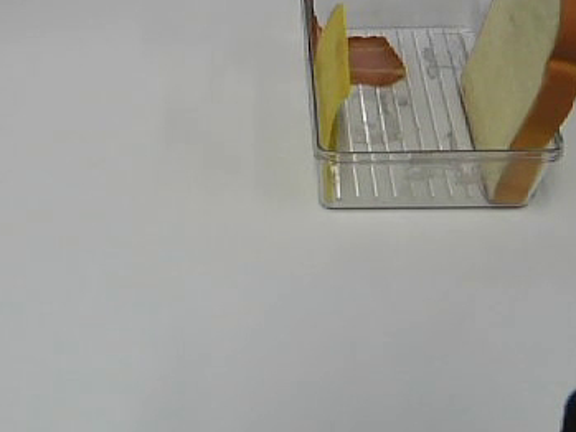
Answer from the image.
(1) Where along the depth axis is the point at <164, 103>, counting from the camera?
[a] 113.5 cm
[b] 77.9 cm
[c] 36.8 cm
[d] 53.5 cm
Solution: d
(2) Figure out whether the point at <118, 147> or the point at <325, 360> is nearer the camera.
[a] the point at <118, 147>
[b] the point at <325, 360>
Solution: b
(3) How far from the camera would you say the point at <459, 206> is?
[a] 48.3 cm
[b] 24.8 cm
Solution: a
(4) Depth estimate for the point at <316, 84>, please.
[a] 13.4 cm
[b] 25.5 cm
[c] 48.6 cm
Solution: c
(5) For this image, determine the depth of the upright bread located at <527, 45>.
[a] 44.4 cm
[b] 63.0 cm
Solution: a
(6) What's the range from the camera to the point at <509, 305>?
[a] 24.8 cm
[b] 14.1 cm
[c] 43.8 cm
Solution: c
